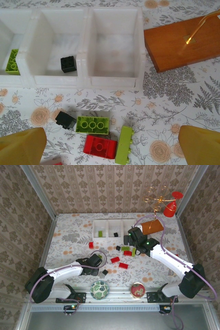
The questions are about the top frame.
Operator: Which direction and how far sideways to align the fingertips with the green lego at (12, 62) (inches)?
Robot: 10 to the left
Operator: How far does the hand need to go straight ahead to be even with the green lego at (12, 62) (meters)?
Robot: 0.25
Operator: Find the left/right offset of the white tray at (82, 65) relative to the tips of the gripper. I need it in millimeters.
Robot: 54 to the left
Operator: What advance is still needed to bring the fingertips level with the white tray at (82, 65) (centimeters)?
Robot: 18
